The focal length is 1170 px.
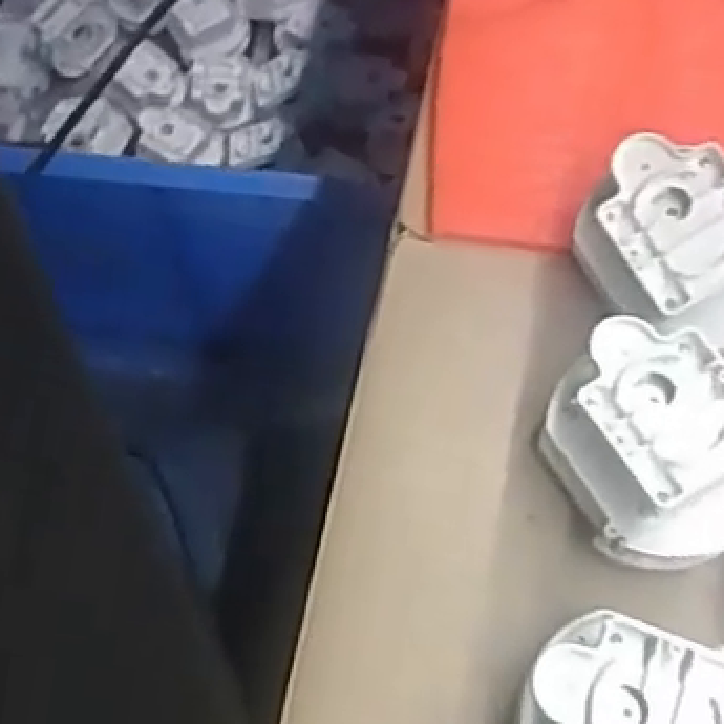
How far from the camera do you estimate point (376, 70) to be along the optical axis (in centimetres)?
95.5

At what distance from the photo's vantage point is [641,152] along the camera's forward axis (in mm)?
376

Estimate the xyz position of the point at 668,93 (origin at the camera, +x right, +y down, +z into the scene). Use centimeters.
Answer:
(11.5, -10.1, 43.8)

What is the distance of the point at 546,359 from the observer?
40.3 centimetres

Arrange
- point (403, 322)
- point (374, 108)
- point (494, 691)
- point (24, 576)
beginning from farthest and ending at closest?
point (374, 108)
point (403, 322)
point (494, 691)
point (24, 576)

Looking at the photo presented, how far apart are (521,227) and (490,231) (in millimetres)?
11

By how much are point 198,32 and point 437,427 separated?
0.672m

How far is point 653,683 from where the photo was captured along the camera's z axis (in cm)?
31.9

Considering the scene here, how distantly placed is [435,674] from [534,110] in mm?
207

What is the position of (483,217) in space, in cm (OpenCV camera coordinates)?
(4.4, -5.2, 42.2)

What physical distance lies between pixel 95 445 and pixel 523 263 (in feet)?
0.594

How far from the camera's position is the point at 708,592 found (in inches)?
14.65

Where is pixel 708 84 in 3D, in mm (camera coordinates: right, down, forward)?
(130, -104, 440)

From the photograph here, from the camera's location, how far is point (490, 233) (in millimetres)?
421

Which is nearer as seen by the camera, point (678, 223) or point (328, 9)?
point (678, 223)

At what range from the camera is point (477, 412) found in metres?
0.397

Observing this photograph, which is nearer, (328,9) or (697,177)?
(697,177)

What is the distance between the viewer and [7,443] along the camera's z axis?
0.899ft

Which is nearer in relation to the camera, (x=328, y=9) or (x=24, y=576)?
(x=24, y=576)

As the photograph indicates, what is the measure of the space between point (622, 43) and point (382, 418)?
0.578 ft

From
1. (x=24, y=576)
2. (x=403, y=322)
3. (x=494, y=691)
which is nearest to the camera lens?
(x=24, y=576)

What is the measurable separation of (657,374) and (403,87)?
0.640m

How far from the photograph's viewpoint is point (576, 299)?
1.350 feet
